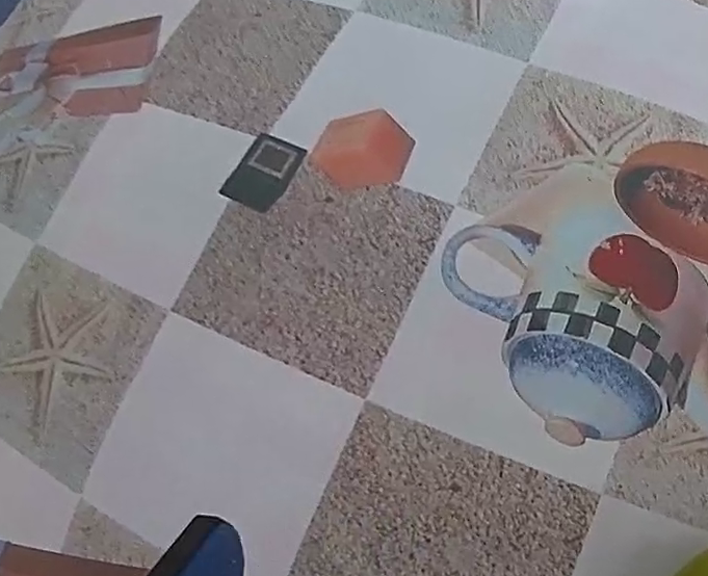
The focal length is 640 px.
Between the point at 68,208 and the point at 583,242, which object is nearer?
the point at 583,242

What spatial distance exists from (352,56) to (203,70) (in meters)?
0.057

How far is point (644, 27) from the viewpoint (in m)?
0.206

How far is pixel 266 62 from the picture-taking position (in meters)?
0.223

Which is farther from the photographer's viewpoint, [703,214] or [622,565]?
[703,214]

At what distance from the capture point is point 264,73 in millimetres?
221

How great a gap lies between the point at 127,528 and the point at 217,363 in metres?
0.055

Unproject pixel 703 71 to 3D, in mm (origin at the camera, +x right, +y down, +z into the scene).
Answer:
(120, -81, 194)

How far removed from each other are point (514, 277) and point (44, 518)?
6.32 inches

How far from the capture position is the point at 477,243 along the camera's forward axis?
183mm

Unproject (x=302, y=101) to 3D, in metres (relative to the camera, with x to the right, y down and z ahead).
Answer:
(-0.020, -0.063, 0.213)

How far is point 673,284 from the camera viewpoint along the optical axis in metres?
0.169

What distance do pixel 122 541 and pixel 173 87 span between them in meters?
0.156

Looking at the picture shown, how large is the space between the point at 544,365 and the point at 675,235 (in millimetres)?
59

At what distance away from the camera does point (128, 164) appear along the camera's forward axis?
216 millimetres

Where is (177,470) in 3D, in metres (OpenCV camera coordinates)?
(-0.052, 0.050, 0.172)

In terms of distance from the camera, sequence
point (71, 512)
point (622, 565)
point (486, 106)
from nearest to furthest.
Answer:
point (622, 565) → point (71, 512) → point (486, 106)

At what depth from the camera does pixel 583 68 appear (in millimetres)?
202

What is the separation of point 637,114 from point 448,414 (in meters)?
0.117

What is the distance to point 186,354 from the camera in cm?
18.5

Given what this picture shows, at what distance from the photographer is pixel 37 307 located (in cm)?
20.2

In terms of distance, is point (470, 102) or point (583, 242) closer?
point (583, 242)

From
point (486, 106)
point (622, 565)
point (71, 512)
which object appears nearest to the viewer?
point (622, 565)
